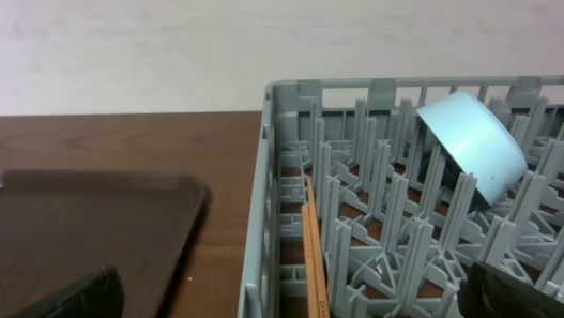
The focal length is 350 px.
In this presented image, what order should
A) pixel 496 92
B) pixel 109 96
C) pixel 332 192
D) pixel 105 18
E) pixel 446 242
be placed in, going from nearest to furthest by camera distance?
pixel 332 192
pixel 446 242
pixel 496 92
pixel 105 18
pixel 109 96

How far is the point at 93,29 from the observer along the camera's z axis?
55.3 centimetres

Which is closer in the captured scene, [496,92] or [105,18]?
[496,92]

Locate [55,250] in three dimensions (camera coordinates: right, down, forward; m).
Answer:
(-0.218, 0.088, 0.333)

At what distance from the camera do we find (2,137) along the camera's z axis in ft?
1.828

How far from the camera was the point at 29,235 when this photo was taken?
0.353 metres

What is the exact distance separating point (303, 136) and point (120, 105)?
1.140 feet

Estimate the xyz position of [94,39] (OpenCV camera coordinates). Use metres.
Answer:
(-0.299, -0.192, 0.560)

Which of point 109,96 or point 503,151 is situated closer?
point 503,151

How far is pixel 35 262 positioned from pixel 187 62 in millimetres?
368

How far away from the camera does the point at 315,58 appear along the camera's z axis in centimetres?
56.8

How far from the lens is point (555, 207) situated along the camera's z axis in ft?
1.166

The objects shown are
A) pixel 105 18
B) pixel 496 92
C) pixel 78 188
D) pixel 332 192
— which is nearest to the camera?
pixel 332 192

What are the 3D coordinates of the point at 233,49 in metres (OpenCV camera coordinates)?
(-0.077, -0.175, 0.564)

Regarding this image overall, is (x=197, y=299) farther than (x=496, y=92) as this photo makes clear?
No

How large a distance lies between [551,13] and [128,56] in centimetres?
66.7

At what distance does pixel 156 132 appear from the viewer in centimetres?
55.6

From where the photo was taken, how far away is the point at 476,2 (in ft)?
1.711

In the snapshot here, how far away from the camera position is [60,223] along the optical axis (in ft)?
1.201

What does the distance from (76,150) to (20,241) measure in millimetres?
197

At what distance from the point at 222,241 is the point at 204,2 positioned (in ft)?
1.223

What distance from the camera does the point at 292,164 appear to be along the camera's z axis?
0.447 meters

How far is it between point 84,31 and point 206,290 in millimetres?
480
